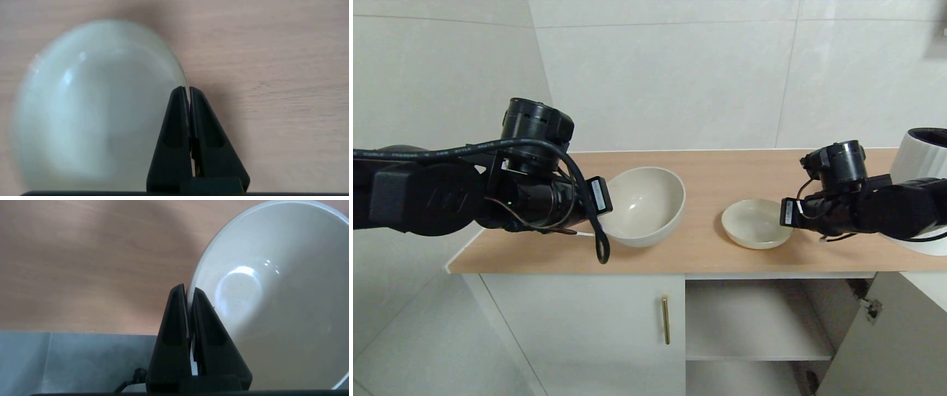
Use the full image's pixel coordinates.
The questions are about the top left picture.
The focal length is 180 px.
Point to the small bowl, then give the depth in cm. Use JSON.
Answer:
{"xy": [93, 103], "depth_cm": 15.9}

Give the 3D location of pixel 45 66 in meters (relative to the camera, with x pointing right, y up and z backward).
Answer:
(-0.108, 0.026, -0.149)

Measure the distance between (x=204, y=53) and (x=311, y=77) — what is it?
0.301ft

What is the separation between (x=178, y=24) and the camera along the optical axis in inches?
7.13

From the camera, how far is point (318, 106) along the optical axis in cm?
13.9

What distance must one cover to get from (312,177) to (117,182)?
14.8 centimetres

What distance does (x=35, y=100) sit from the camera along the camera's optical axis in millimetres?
149

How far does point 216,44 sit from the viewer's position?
0.552 ft

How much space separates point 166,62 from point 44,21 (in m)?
0.173

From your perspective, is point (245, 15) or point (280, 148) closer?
point (280, 148)

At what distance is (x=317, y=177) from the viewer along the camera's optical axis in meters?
0.126

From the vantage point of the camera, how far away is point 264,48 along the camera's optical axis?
16.0 cm

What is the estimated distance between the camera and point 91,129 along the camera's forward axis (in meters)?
0.157

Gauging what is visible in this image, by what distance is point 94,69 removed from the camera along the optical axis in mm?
157

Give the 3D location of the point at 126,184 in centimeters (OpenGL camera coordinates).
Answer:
(-3.9, -7.3, -14.6)

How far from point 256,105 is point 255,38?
0.213 ft
